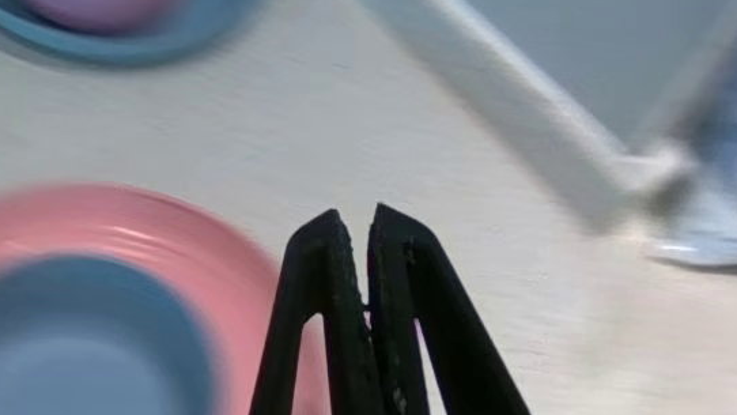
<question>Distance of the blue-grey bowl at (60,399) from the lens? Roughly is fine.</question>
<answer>338 mm, roughly.</answer>
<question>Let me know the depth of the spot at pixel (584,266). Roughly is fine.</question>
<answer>469 mm, roughly.</answer>
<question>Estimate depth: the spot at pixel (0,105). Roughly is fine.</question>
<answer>Close to 424 mm.</answer>
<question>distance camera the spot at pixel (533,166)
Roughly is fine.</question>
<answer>I'd estimate 499 mm.</answer>
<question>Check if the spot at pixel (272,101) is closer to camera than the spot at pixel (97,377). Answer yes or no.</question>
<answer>No</answer>
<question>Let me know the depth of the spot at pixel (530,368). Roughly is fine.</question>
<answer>About 421 mm from the camera.</answer>
